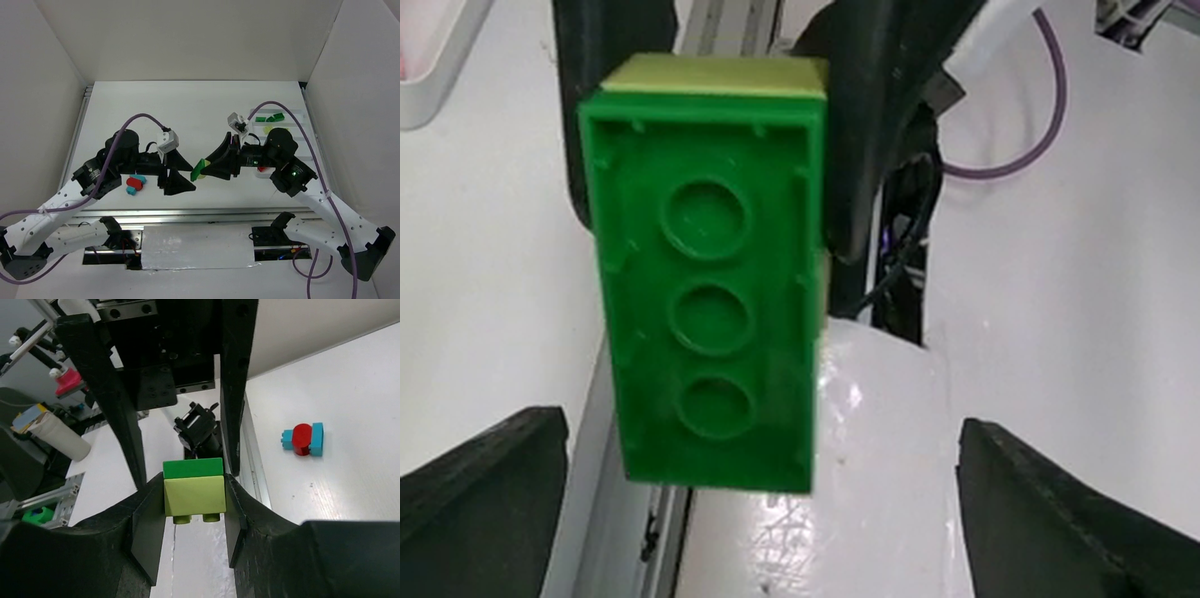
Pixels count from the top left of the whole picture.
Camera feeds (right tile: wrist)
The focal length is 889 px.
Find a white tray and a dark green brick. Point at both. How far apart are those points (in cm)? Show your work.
White tray: pixel (475, 3), depth ≈ 52.8 cm
Dark green brick: pixel (707, 295), depth ≈ 13.1 cm
Difference across the image ≈ 26.3 cm
Depth difference = 52.8 - 13.1 = 39.7 cm
Distance = √(difference across the image² + depth difference²) = √(26.3² + 39.7²) = 47.6 cm
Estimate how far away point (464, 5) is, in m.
0.51
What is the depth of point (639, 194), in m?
0.12
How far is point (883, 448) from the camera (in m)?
0.52
